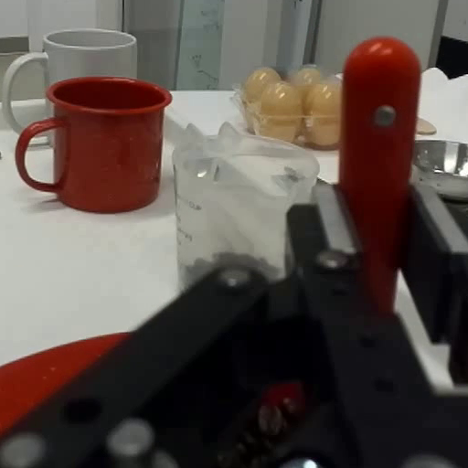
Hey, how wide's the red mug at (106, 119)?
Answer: 9.6 cm
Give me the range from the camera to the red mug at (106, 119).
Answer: 44.9 cm
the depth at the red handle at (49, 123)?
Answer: 46.2 cm
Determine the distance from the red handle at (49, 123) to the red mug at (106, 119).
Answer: 4.4 cm
